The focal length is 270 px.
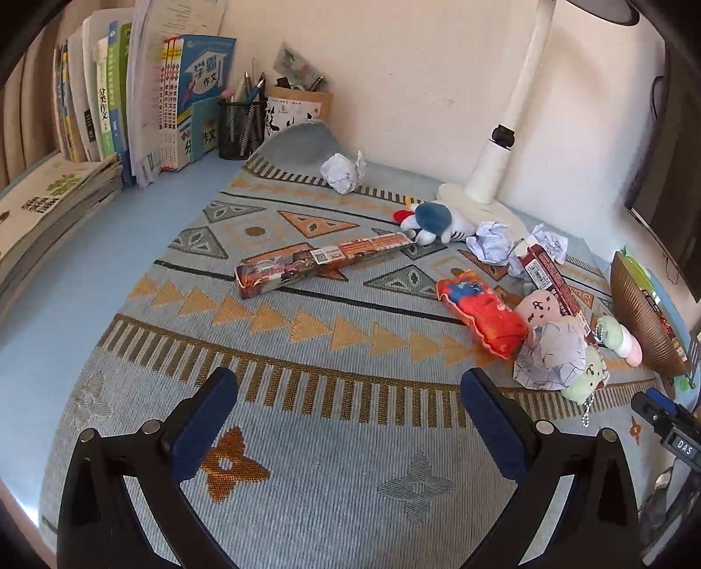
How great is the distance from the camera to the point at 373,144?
15.90 inches

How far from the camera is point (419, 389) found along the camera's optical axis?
156 mm

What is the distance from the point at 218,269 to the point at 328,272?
0.088 meters

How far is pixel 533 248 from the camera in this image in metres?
0.215

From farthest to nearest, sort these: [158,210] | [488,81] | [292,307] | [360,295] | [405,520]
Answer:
[488,81] > [158,210] > [360,295] > [292,307] > [405,520]

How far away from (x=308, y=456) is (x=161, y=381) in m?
0.095

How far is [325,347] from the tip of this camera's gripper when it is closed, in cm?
3.8

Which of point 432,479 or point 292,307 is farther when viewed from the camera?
point 292,307

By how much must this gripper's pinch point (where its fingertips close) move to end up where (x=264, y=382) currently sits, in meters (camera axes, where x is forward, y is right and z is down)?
(0.011, -0.046, 0.016)

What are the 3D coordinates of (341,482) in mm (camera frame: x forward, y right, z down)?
(110, -3, 95)

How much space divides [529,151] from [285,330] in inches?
19.79

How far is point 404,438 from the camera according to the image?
132 millimetres

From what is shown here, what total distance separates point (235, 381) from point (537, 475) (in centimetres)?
10.9

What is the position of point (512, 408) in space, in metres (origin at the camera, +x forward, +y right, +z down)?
(0.070, 0.054, 0.038)

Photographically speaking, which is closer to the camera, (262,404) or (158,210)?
(262,404)

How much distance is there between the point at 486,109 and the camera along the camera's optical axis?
0.326m

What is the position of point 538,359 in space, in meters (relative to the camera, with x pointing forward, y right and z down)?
(0.158, 0.140, 0.049)

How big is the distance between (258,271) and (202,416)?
0.117 m

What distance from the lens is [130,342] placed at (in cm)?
13.2

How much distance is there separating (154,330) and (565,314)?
1.105ft

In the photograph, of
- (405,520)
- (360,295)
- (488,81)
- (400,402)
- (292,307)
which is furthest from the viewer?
(488,81)

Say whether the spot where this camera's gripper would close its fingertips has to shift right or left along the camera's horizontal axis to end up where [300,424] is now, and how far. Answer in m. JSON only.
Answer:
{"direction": "left", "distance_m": 0.024}

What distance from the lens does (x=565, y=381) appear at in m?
0.142

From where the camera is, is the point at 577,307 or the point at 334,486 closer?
the point at 334,486

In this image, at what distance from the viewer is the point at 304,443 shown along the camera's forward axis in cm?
12.2

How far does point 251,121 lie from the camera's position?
333mm

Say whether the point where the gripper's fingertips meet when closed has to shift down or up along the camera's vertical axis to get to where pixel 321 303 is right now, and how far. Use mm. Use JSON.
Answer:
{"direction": "up", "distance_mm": 26}
